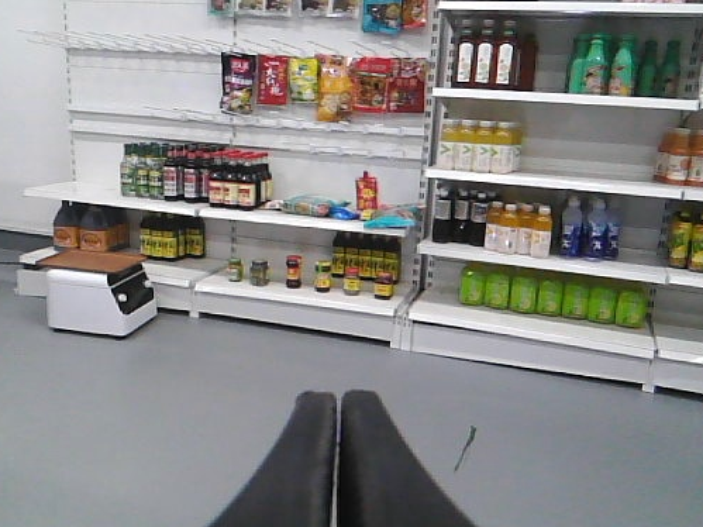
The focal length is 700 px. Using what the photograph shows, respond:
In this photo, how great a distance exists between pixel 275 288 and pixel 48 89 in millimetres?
1581

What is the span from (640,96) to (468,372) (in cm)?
115.8

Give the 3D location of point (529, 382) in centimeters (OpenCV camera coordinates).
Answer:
(63.1, 42.6, 250.4)

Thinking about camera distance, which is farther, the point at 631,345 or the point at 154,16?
the point at 154,16

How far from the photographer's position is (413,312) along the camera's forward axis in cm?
273.6

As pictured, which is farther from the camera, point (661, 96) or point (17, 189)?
point (17, 189)

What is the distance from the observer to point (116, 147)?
3.39 m

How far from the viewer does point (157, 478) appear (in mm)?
1795

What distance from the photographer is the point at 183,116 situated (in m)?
3.22

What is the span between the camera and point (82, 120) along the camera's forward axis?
11.189 feet

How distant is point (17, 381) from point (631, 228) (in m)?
2.31

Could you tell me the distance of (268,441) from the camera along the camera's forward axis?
6.561 ft

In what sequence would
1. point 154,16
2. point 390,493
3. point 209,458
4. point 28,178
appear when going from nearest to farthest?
point 390,493 → point 209,458 → point 154,16 → point 28,178

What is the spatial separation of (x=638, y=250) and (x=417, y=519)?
2.91 meters

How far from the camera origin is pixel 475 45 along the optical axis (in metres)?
2.50

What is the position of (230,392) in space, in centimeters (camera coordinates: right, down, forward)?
(-40.2, 42.8, 229.8)

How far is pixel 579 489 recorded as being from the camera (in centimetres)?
186.0

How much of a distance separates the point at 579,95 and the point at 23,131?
2.69m

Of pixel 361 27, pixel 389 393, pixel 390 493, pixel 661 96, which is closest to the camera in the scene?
pixel 390 493

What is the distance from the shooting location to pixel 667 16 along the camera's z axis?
7.962 ft

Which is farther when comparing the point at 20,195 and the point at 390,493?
the point at 20,195

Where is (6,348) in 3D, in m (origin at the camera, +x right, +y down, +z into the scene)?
(-1.268, 0.314, 2.558)

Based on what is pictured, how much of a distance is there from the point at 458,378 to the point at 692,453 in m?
0.77
